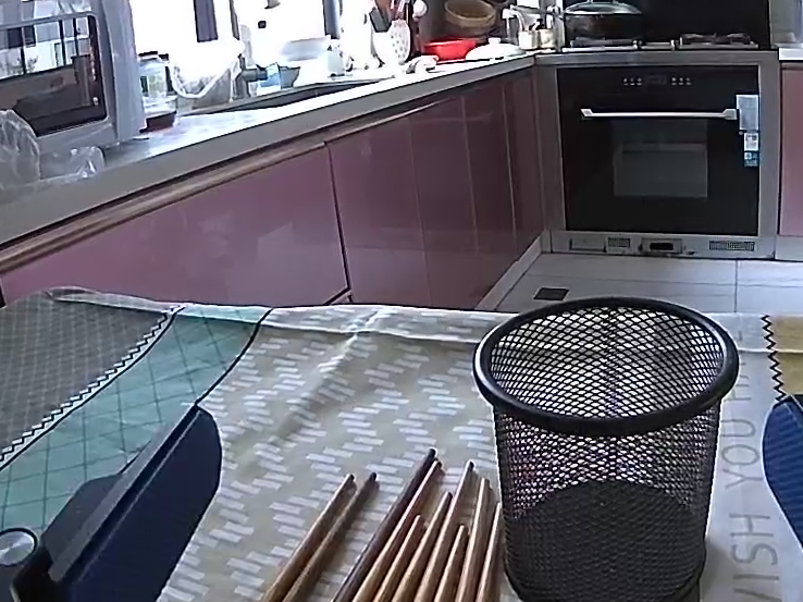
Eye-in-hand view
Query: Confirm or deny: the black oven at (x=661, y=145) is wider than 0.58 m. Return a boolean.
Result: true
